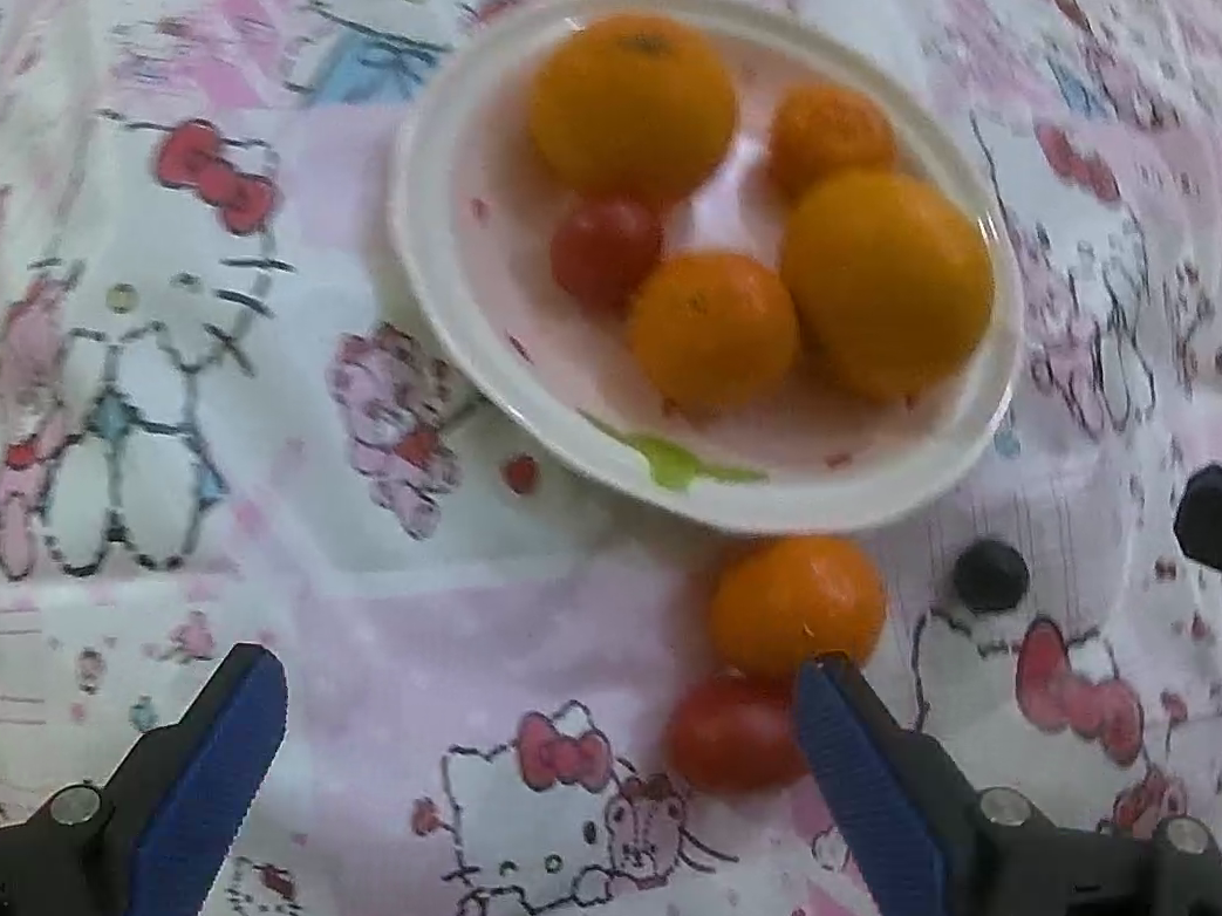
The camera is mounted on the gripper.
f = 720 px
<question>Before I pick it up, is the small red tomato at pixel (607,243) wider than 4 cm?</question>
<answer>No.</answer>
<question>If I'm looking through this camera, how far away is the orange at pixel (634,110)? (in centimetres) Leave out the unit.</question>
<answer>17.4</answer>
